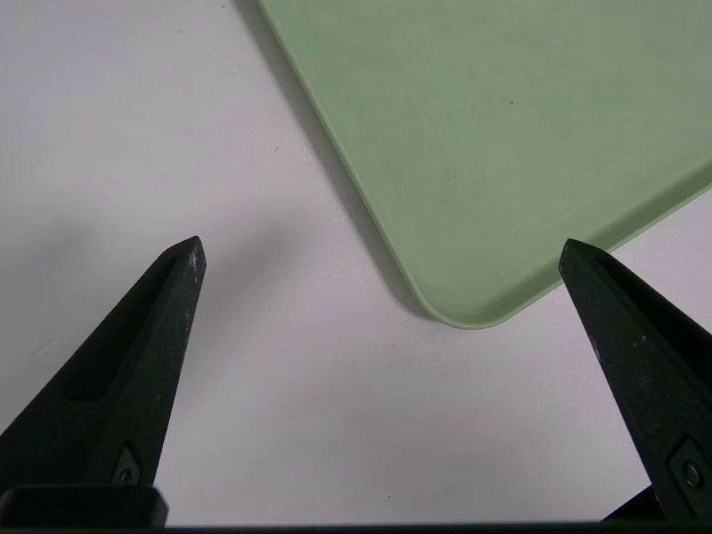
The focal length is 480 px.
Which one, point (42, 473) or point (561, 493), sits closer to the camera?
point (42, 473)

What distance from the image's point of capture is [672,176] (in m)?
0.253

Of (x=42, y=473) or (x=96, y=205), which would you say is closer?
(x=42, y=473)

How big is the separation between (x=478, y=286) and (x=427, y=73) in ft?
0.338

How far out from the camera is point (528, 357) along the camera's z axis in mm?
246

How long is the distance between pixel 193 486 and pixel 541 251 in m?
0.200

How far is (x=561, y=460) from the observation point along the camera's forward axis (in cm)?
25.7

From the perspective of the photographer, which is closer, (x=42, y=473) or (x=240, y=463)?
(x=42, y=473)

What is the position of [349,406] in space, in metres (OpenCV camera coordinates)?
(-0.003, 0.066, 0.228)

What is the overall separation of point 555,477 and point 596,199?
0.149m

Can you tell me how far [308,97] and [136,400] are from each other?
0.160 meters

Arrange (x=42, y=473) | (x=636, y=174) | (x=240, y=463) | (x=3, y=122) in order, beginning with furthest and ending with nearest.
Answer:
(x=636, y=174) > (x=240, y=463) > (x=3, y=122) > (x=42, y=473)

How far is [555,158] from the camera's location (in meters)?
0.237

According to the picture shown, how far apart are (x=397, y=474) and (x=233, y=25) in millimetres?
220

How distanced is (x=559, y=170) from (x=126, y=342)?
0.218m

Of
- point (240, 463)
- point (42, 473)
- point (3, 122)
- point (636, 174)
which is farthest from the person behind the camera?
point (636, 174)

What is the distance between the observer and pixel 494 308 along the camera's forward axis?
23.4 cm

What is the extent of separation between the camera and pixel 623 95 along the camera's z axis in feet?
0.795

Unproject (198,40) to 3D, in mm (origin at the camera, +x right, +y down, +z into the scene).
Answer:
(-66, -95, 199)

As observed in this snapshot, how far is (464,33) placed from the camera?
0.222 metres

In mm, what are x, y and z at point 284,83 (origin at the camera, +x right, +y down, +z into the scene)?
(-31, -80, 208)

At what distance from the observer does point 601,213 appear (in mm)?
245

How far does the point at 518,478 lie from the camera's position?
0.252 meters
